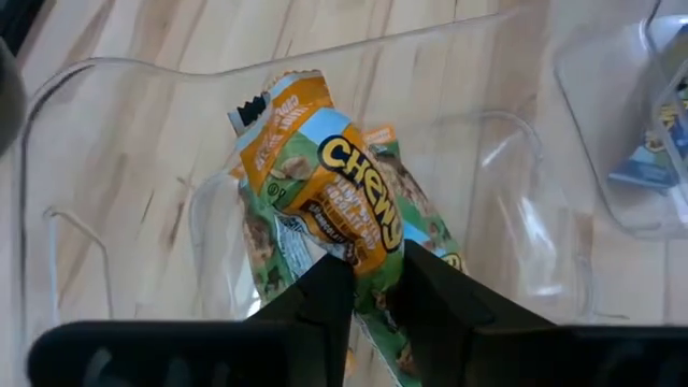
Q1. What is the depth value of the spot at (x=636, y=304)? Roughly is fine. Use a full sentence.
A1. Measured from the camera, the spot at (x=636, y=304) is 0.20 metres away.

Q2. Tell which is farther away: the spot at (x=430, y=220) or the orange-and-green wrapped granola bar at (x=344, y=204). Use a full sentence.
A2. Comparing the spot at (x=430, y=220) with the orange-and-green wrapped granola bar at (x=344, y=204), the object at greater depth is the spot at (x=430, y=220).

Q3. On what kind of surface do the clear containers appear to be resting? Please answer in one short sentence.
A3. They appear to be resting on a light surface with a wood-grain pattern.

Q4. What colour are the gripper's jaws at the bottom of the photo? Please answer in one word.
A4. Black

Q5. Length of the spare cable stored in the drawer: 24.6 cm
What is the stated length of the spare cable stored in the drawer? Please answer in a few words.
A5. 24.6 cm

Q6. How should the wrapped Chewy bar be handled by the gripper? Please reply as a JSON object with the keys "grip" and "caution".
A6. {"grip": "Hold the wrapper gently but securely around its middle.", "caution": "Avoid squeezing hard, as the contents may crumble or the wrapper may tear."}

